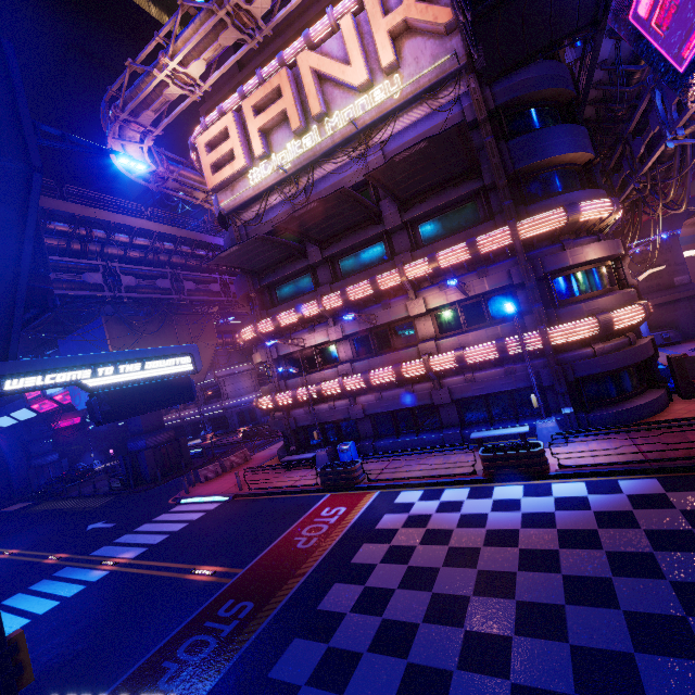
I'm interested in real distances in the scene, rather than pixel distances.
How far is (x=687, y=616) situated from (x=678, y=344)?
99.9 feet

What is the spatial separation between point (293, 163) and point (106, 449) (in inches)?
2153

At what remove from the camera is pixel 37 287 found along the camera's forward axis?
8.62 m

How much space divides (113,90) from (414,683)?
102ft

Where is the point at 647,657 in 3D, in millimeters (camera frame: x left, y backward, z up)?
(-4749, -5496, -4904)

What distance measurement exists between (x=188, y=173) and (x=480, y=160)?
25.1m

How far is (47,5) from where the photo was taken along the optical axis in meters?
52.1

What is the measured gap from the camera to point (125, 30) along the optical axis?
60844 mm

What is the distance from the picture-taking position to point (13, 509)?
35.0 metres

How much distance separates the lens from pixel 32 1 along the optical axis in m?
50.8

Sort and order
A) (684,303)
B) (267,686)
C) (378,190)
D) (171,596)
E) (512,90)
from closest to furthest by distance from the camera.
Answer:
(267,686) → (171,596) → (512,90) → (378,190) → (684,303)

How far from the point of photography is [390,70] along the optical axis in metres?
16.0

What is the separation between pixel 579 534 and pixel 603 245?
12.1 meters

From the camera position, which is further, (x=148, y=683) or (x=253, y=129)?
(x=253, y=129)

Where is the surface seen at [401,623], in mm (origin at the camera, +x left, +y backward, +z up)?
(-1156, -7473, -5943)

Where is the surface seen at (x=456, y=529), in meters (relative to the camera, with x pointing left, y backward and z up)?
(-3.30, -10.49, -5.49)

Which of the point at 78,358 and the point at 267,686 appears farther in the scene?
the point at 78,358

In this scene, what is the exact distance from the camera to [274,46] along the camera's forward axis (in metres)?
22.1

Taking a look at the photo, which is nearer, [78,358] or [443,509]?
[78,358]

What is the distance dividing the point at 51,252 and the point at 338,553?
80.3ft

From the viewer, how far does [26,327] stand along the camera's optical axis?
359 inches

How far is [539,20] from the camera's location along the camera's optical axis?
12.6 metres

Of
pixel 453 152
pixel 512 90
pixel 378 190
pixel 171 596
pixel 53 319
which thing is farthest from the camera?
pixel 53 319
